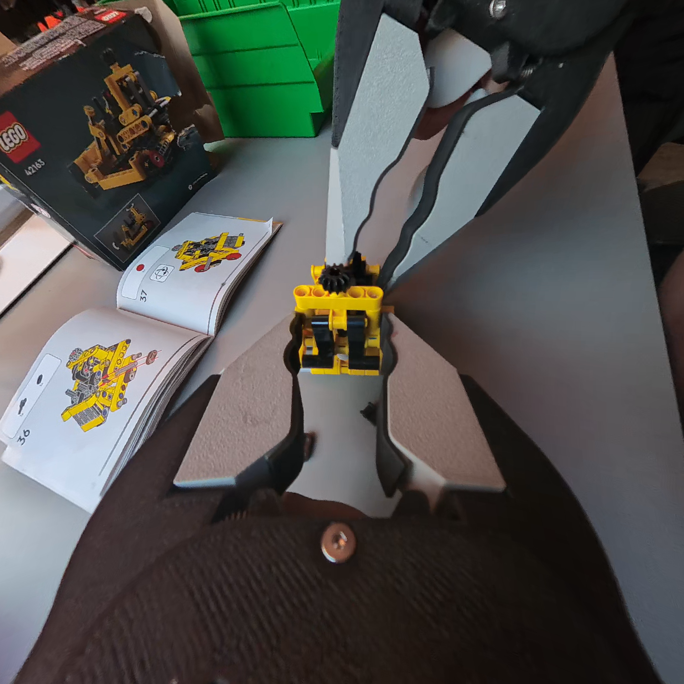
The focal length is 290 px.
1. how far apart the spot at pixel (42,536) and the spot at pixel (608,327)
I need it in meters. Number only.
0.346
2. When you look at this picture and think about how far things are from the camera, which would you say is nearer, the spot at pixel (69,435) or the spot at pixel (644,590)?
spot at pixel (644,590)
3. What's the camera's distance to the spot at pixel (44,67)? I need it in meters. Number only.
0.172
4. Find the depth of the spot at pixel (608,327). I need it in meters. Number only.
0.166
